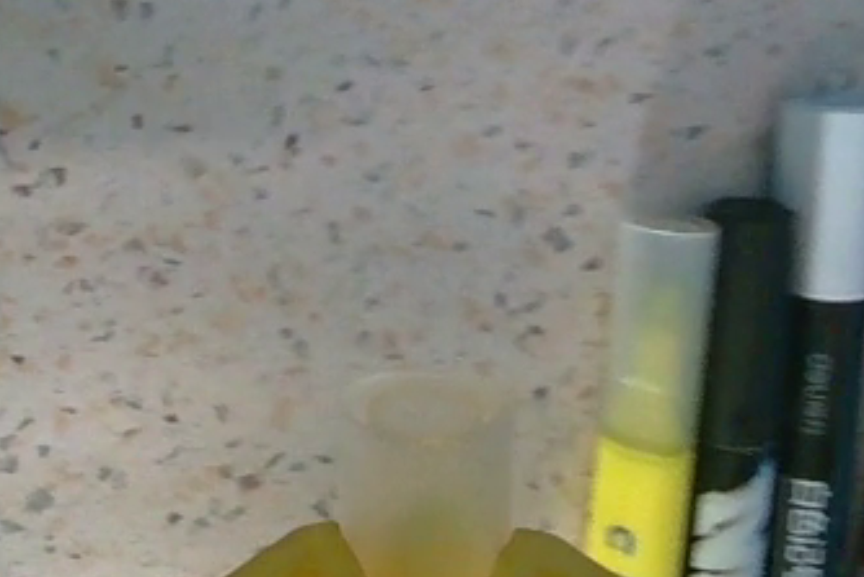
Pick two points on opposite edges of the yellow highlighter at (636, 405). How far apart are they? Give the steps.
Real size ≈ 1.4 cm
Edges: (603, 402), (696, 412)
Apparent size = sqrt((696 - 603)^2 + (412 - 402)^2) = 94 px
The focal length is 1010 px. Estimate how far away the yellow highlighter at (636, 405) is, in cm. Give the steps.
Depth = focal length * real size / apparent size = 1010 * 1.4 / 94 = 15.0 cm
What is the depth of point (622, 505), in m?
0.16
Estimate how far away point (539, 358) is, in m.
0.16
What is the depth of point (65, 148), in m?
0.13
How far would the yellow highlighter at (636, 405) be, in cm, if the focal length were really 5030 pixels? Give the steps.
Depth = focal length * real size / apparent size = 5030 * 1.4 / 94 = 74.9 cm
